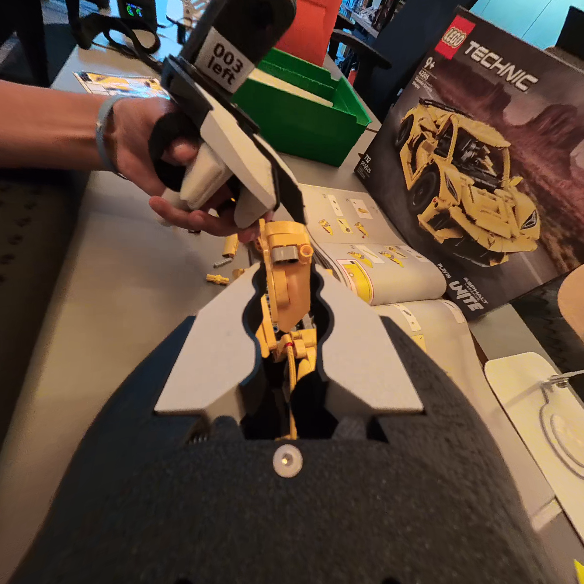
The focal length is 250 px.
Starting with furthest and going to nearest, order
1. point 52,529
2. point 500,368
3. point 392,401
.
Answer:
point 500,368 → point 392,401 → point 52,529

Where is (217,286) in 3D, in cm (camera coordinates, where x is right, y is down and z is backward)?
(-8.4, -0.6, -27.9)

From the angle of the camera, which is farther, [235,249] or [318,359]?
[235,249]

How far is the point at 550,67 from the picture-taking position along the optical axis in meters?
0.283

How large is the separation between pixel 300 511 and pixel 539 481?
0.404 m

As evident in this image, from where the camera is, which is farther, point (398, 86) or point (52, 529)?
point (398, 86)

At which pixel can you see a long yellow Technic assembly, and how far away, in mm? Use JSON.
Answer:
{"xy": [286, 284], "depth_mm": 139}

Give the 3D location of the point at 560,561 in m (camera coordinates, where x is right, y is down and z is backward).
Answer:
(0.261, 0.262, -0.238)

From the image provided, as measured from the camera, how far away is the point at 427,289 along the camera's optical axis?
0.358 m

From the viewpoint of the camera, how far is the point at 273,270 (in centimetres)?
14.1

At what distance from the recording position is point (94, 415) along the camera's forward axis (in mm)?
184

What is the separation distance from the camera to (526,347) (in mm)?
407

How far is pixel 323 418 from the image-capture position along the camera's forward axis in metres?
0.195

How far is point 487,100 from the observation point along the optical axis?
0.333 meters

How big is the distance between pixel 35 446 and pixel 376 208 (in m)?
0.544

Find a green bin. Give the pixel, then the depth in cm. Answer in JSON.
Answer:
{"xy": [300, 126], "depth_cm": 44.7}

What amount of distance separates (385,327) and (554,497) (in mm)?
383

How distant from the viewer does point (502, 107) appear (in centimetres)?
32.2

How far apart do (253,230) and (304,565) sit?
0.623 feet
